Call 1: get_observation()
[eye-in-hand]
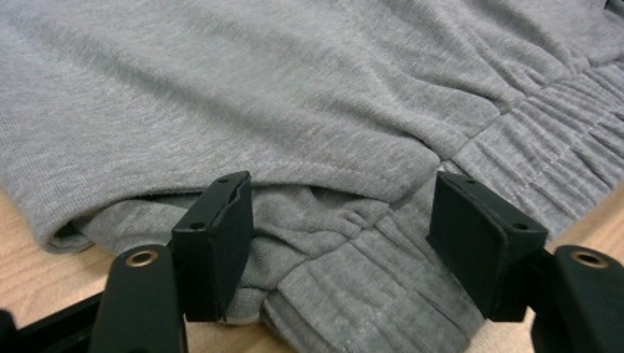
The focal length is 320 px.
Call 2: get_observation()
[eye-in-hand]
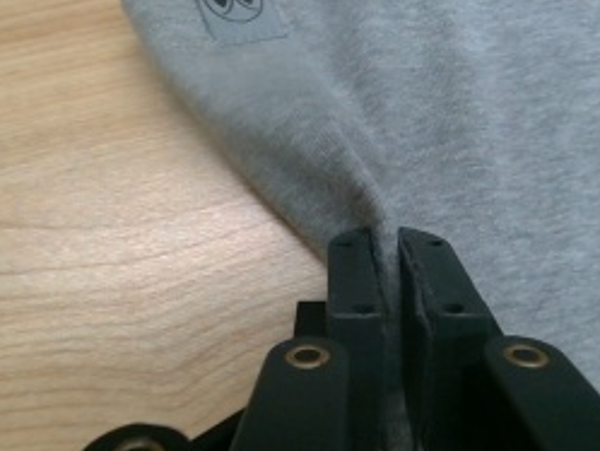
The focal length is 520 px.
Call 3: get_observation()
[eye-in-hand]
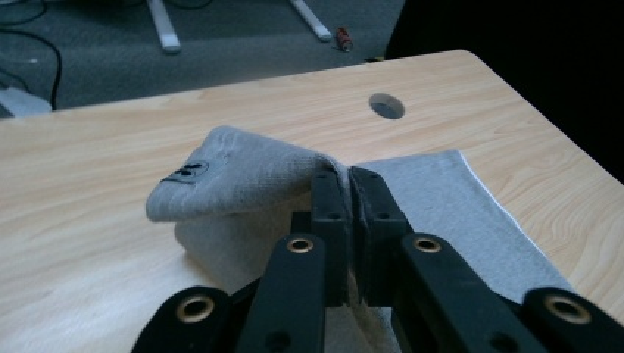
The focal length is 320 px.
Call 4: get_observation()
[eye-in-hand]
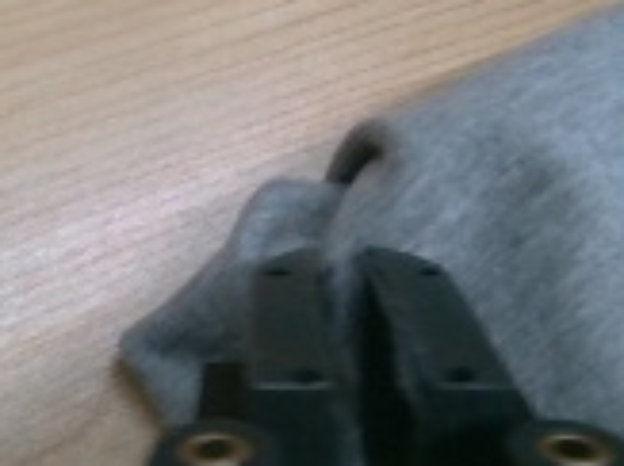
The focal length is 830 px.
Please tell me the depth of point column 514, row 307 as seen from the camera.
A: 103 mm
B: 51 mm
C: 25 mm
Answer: A
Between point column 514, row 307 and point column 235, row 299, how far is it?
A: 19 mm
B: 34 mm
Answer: B
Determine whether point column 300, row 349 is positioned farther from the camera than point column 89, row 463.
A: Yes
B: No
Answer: B
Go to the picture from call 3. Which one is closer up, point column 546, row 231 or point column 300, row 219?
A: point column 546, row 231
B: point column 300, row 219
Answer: B
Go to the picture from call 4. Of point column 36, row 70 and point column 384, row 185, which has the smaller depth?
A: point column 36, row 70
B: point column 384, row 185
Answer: B
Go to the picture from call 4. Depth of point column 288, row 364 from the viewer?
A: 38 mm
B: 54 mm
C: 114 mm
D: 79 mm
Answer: D
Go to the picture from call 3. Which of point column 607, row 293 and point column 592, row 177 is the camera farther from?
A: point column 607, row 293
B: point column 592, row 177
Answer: B
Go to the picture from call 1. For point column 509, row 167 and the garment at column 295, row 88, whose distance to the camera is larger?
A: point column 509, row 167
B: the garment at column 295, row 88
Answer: B
